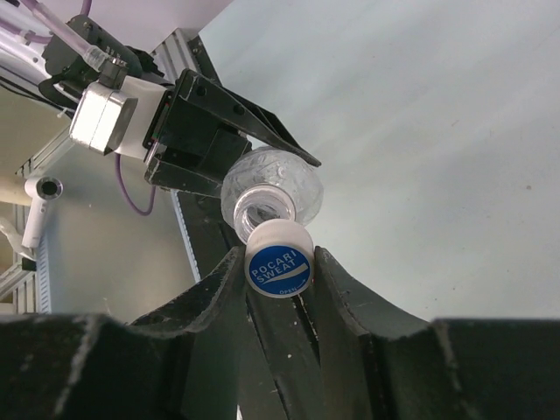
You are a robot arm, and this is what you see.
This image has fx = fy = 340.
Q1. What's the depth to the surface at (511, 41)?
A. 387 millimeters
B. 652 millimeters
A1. A. 387 millimeters

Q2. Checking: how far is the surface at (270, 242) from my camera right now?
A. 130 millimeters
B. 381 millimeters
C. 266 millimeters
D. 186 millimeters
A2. A. 130 millimeters

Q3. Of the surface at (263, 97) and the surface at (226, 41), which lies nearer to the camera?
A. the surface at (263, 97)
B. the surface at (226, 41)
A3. A. the surface at (263, 97)

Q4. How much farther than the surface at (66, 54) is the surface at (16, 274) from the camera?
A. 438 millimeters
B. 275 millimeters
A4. A. 438 millimeters

